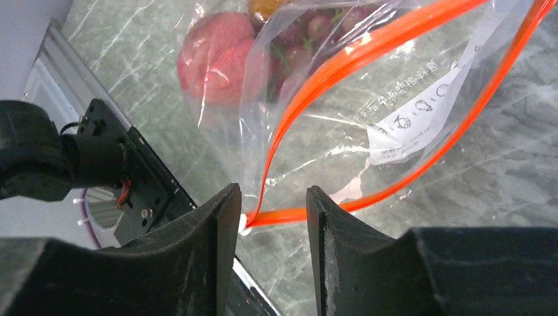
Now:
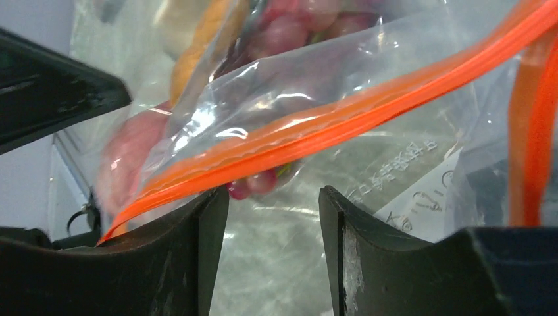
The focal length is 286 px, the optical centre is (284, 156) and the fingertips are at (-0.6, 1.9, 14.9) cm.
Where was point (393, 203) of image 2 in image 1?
[401, 109]
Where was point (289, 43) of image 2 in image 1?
out of view
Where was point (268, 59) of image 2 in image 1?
out of view
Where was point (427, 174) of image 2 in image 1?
[428, 87]
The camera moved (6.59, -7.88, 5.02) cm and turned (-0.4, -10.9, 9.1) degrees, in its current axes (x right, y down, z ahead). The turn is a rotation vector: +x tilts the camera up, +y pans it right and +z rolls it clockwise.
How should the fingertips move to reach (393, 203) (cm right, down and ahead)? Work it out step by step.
Same point in image 1: (401, 109)
Lens distortion: small
Without the rotation = (401, 109) rotated by (0.4, 10.9, -9.1) degrees = (460, 78)
Parallax in y = 78 − 203 = -125 px
Pixels from centre = 78 − 156 = -78 px
Depth = (focal length × move down − pixels from centre × move ahead) ÷ parallax = (286 × (-7.88) − (-78) × 5.02) ÷ (-125) = (-2253.68 − (-391.56)) ÷ (-125) = -1862.12 ÷ (-125) = 14.9 cm
Right of the camera = (x − centre x) × depth ÷ focal length = (393 − 284) × 14.9 ÷ 286 = 5.7 cm
Down from the camera = (y − centre y) × depth ÷ focal length = (203 − 156) × 14.9 ÷ 286 = 2.4 cm
Offset = (right, down, depth) − fingertips = (5.7, 2.4, 14.9) − (-0.6, 1.9, 14.9) = (6.3, 0.5, 0.0) cm
If I closed now, would that point be between the fingertips? no
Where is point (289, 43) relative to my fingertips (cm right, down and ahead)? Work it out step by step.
Same point in image 1: out of view, so can't triangulate
Estimated depth ≈ 13.0 cm
Right of the camera = (x − centre x) × depth ÷ focal length = (289 − 284) × 13.0 ÷ 286 = 0.2 cm
Down from the camera = (y − centre y) × depth ÷ focal length = (43 − 156) × 13.0 ÷ 286 = -5.1 cm
Offset = (right, down, depth) − fingertips = (0.2, -5.1, 13.0) − (-0.6, 1.9, 14.9) = (0.8, -7.0, -1.9) cm
If I closed now, would that point be between the fingertips? no
